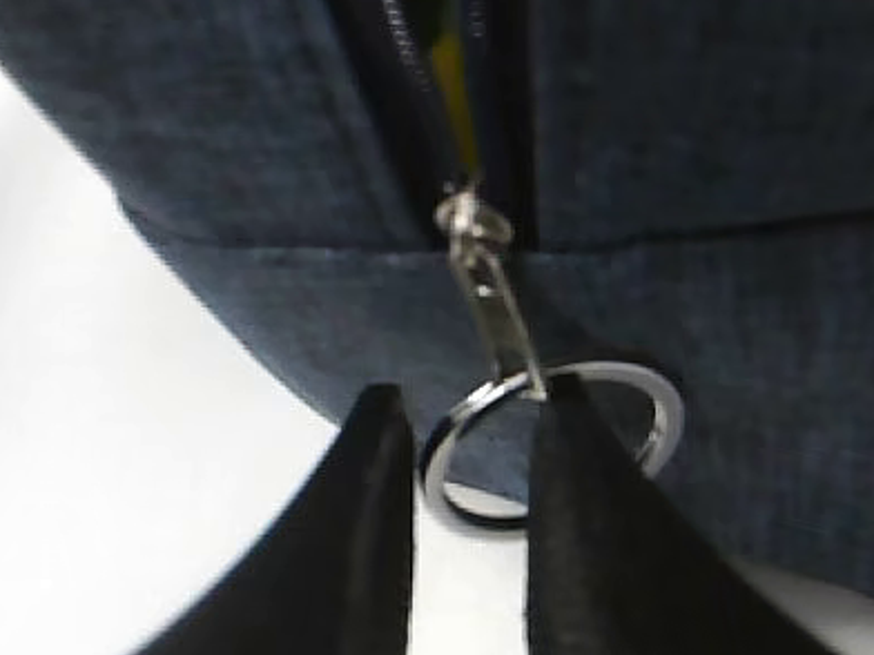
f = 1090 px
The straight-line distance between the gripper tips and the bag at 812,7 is 6.7 centimeters.
